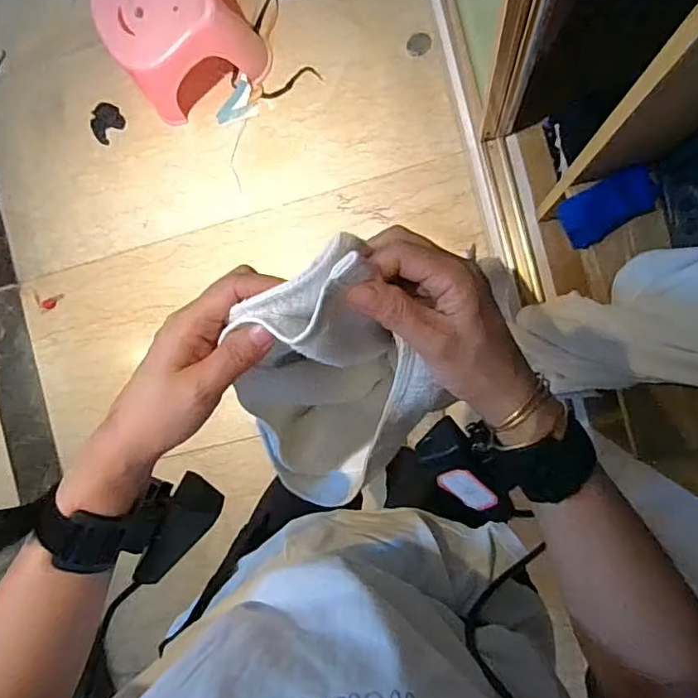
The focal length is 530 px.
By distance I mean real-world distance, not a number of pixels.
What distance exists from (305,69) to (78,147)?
26.20 inches

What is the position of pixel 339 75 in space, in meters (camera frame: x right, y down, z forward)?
(-0.024, -0.700, 1.360)

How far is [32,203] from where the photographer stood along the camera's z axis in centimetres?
151.0

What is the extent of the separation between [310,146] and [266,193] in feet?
0.54

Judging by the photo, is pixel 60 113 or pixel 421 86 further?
pixel 60 113

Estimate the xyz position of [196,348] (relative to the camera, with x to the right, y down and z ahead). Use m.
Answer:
(-0.077, -0.001, 0.272)

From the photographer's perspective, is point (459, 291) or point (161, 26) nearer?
point (459, 291)

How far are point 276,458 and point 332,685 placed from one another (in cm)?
23.6

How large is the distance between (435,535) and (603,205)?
64.4cm

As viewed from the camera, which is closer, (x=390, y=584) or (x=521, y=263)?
(x=390, y=584)

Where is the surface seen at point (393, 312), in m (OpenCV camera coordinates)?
(0.022, -0.018, 0.261)

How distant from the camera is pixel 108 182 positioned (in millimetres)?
1477

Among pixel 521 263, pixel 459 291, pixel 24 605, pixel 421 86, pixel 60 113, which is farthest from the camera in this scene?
pixel 60 113

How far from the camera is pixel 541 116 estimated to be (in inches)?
44.34

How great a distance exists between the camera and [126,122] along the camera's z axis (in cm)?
146.4

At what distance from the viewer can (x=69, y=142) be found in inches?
58.56

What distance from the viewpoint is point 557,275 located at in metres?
1.15

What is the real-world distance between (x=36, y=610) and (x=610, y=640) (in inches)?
12.51

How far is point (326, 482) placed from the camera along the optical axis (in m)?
0.50

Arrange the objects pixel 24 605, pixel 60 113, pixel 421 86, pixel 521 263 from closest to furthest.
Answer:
pixel 24 605
pixel 521 263
pixel 421 86
pixel 60 113

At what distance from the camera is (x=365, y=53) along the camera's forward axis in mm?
1347

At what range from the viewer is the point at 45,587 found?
0.30 meters

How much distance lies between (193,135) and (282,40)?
0.34 m
